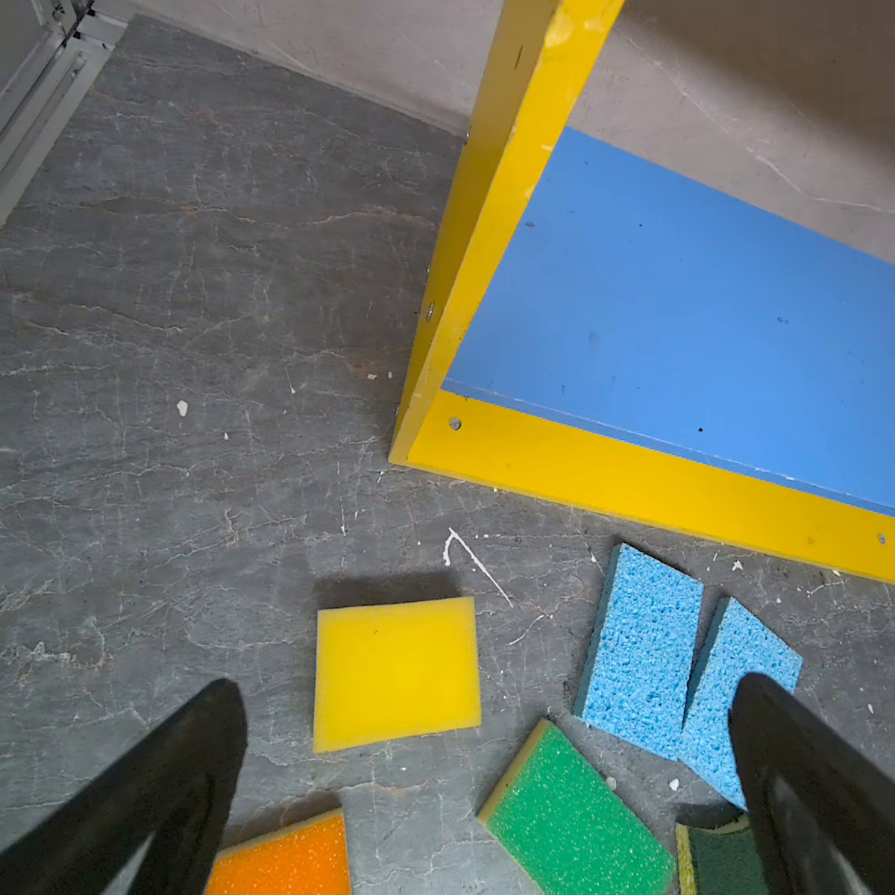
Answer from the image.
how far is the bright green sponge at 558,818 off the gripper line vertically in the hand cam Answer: down: 0.255 m
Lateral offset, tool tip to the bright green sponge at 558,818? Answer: right: 0.045 m
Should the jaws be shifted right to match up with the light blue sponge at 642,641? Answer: yes
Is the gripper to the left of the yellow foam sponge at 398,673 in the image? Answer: no
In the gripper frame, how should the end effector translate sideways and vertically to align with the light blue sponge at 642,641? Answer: right: 0.117 m and down: 0.213 m
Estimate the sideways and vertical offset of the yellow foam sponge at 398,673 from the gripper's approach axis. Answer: left: 0.052 m and down: 0.172 m
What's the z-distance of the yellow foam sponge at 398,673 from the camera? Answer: 0.302 m
